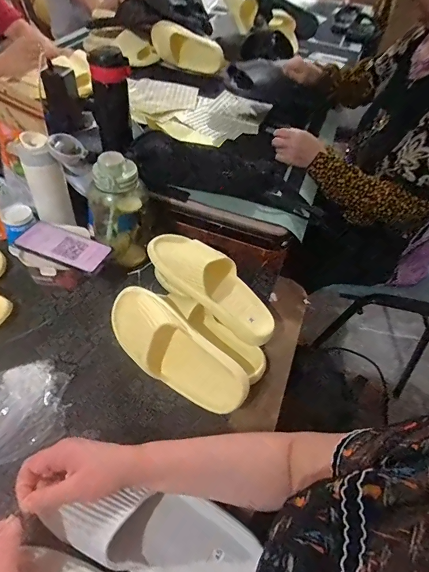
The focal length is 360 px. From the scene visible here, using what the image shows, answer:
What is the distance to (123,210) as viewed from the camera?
63.3 cm

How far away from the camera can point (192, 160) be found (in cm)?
75.7

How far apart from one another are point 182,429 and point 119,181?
405 mm

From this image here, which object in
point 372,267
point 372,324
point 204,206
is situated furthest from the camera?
point 372,324

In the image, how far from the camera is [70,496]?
37.8 centimetres

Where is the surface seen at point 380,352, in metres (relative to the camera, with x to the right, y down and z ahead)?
(0.639, 0.254, 1.386)

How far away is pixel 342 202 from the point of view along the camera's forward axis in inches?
32.10

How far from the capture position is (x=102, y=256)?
2.117ft

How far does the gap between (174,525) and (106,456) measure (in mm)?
118

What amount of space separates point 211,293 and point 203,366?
0.12 meters

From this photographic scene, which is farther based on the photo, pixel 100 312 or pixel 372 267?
pixel 372 267

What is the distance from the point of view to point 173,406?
550mm

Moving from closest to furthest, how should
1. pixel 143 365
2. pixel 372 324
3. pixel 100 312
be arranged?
pixel 143 365 < pixel 100 312 < pixel 372 324

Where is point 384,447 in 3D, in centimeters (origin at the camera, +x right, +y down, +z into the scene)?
(14.1, 13.3, 29.7)

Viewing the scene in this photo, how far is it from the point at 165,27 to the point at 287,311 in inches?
36.53

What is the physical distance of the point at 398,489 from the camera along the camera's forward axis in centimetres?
24.5

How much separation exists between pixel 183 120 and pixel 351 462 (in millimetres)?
854

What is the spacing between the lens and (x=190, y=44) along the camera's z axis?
104.0 cm

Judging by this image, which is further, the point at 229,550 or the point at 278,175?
the point at 278,175

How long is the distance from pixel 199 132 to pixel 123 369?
0.64m

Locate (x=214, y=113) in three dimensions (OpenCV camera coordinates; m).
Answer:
(-0.001, -0.471, 0.984)

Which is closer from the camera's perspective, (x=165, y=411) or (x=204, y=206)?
(x=165, y=411)

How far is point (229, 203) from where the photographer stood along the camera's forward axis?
727 mm
